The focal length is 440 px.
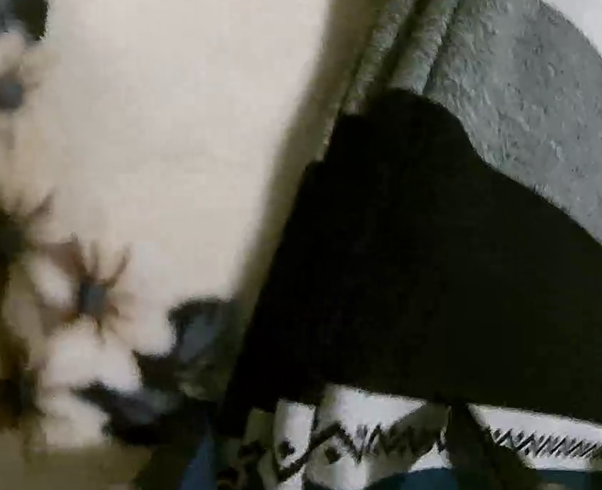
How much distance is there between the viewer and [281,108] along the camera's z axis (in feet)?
0.365

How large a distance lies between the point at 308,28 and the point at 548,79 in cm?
8.3

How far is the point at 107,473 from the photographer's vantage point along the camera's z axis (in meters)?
0.110

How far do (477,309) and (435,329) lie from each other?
1.8 centimetres

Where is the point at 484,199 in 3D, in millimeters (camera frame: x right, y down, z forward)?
(53, -14, 118)

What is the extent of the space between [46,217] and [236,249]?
0.053 meters

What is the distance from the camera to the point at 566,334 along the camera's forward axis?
0.137 meters

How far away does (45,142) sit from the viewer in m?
0.099

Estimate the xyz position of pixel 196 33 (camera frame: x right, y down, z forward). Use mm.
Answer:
(-28, -56, 102)

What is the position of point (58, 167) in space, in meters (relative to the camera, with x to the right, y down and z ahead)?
(-0.064, -0.022, 0.101)

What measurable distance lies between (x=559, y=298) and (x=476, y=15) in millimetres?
100

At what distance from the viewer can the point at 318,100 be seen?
0.378 feet

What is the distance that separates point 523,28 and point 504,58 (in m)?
0.017

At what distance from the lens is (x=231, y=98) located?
0.352 ft

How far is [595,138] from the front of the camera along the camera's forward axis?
0.449ft

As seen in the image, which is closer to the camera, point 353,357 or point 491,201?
point 353,357

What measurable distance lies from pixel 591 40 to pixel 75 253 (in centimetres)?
19.5

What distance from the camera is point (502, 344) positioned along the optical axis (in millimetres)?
124

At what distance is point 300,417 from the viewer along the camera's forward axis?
0.304ft
